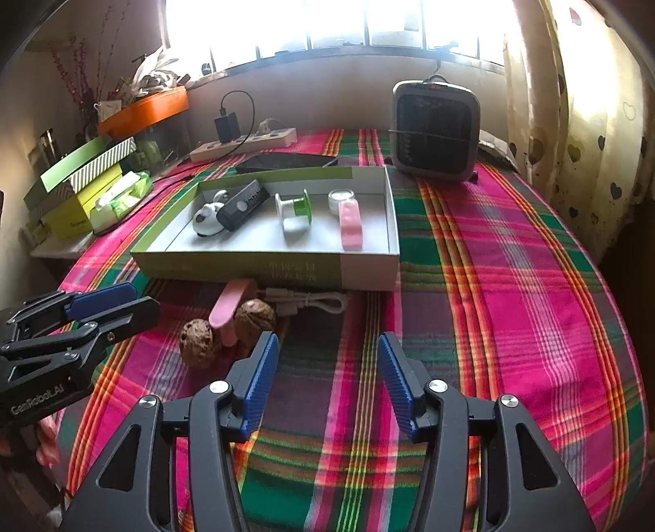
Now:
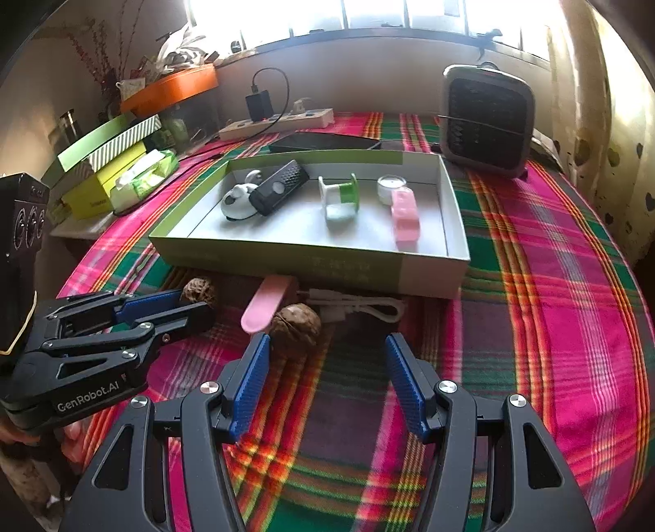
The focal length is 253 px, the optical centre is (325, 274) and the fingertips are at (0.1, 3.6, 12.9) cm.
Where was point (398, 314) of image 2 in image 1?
[342, 305]
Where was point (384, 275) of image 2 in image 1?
[329, 273]
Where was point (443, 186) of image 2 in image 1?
[387, 195]
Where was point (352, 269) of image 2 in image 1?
[301, 270]
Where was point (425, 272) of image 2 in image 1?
[362, 268]
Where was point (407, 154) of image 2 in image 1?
[357, 168]
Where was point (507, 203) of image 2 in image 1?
[452, 205]
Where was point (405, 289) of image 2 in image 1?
[348, 284]
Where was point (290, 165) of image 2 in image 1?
[252, 185]
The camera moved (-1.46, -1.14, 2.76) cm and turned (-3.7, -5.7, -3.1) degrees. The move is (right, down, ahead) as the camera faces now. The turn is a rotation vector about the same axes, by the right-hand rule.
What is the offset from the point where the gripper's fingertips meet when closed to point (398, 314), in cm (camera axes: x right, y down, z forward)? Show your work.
Same point in image 1: (342, 305)
Lens distortion: too large to triangulate
Depth ≈ 13.7 cm
Right of the camera ≈ 4.1 cm
Down from the camera ≈ 2.2 cm
From the fingertips = (right, down, depth) − fingertips = (4.1, 2.2, 13.7) − (0.1, 3.6, 12.9) = (4.0, -1.4, 0.8) cm
Between the fingers? maybe
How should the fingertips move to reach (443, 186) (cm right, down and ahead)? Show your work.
Same point in image 1: (387, 195)
Lens distortion: too large to triangulate
Depth ≈ 19.1 cm
Right of the camera ≈ 10.2 cm
Down from the camera ≈ -7.5 cm
From the fingertips = (right, down, depth) − fingertips = (10.2, -7.5, 19.1) − (0.1, 3.6, 12.9) = (10.1, -11.1, 6.2) cm
Between the fingers? no
